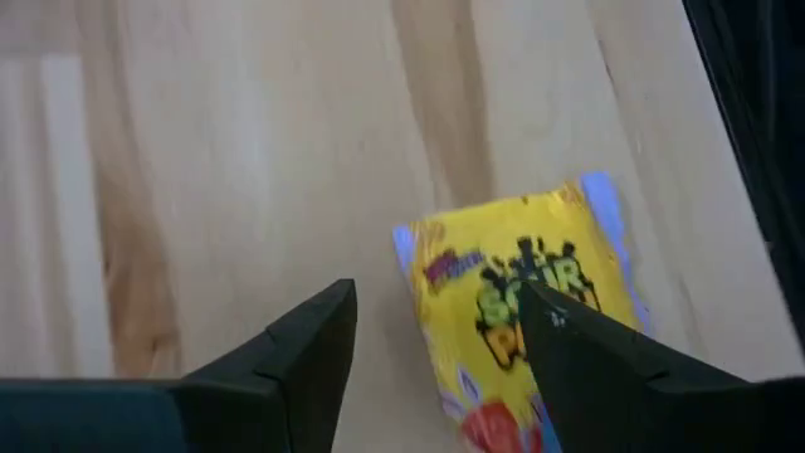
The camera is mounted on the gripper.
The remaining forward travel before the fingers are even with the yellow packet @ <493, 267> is 2cm.
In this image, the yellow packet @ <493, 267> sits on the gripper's right.
